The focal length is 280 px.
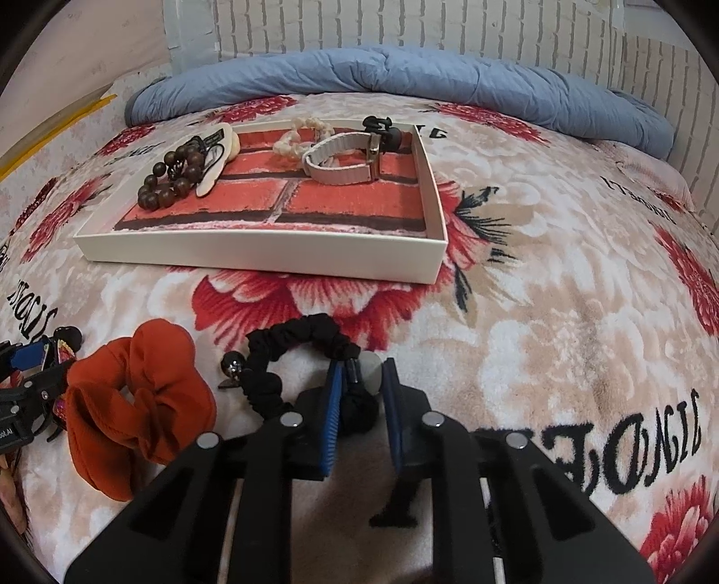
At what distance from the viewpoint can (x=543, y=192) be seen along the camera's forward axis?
0.820 feet

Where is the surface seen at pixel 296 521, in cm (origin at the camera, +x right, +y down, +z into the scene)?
(-2.6, 9.2, 8.2)

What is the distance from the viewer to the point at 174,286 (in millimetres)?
165

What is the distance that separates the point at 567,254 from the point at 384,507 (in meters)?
0.23

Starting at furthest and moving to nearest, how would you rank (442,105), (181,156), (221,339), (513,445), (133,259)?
(442,105) > (181,156) > (133,259) > (221,339) > (513,445)

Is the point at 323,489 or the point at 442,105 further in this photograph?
the point at 442,105

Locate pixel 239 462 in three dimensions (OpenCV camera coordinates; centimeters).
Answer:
(-3.4, 4.7, 6.2)

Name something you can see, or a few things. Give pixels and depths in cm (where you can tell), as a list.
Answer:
- white watch band (346, 162)
- white tray (260, 258): 15.9 cm
- rolled blue duvet (404, 76): 54.3 cm
- black scrunchie (296, 341): 13.2 cm
- orange scrunchie (134, 395)

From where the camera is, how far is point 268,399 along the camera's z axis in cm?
11.0

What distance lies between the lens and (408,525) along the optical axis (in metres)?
0.08

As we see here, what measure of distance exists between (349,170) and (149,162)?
0.876 feet

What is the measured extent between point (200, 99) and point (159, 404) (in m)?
0.95

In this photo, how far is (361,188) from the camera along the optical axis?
23.7 cm

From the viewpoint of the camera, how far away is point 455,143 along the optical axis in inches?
13.25

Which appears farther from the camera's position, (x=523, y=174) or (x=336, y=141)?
(x=523, y=174)

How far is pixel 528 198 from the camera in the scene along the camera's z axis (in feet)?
0.79

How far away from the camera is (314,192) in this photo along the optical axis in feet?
0.76
